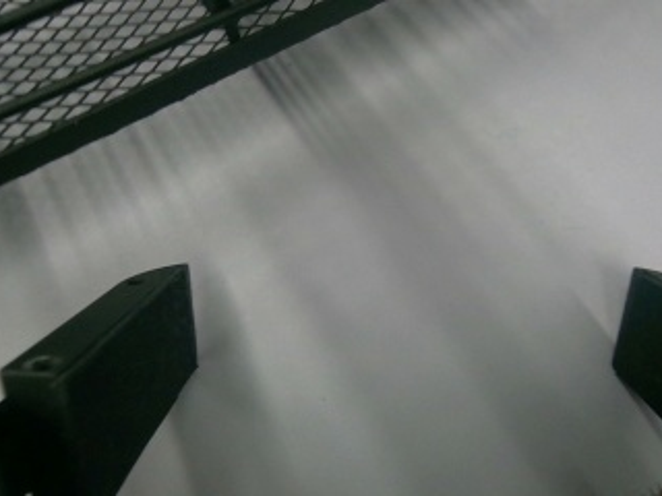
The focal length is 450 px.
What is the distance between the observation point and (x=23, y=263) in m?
0.11

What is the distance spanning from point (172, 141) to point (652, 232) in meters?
0.12

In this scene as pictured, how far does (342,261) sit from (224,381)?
3.7cm

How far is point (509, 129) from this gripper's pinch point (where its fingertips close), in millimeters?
49

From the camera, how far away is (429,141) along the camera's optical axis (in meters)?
0.12

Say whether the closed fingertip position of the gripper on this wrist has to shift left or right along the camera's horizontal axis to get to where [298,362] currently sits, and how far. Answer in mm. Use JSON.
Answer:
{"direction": "left", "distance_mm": 23}

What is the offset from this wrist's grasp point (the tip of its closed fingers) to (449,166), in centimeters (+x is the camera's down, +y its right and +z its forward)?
(-2.7, 1.4, 0.2)

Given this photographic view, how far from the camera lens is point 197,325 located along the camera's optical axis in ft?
0.34

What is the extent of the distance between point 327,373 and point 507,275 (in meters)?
0.05

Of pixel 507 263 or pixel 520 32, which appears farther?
pixel 520 32

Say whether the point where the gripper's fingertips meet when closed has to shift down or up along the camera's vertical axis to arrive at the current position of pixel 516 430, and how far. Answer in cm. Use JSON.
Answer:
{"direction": "down", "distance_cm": 3.1}

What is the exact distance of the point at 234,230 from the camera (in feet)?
0.37

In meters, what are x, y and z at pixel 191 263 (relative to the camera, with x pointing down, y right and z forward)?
(0.004, -0.033, 0.110)

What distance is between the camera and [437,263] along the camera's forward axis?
0.342 ft

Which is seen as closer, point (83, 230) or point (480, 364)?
point (480, 364)

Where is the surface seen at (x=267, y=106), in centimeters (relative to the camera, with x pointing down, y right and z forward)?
(-3.9, -1.7, 12.5)

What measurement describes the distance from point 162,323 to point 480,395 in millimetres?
65

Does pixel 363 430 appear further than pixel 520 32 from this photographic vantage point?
No

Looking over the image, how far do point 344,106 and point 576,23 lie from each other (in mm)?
73

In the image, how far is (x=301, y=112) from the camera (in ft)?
0.41

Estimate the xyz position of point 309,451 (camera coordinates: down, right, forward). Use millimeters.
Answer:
(42, -4, 93)

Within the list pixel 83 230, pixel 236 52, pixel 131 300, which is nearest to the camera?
pixel 131 300

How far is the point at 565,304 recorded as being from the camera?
0.10 meters

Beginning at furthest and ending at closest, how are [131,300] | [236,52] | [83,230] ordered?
[83,230], [236,52], [131,300]

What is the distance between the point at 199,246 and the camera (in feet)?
0.37

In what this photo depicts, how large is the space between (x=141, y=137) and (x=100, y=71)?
1.82 inches

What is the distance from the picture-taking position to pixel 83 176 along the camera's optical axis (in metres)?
0.12
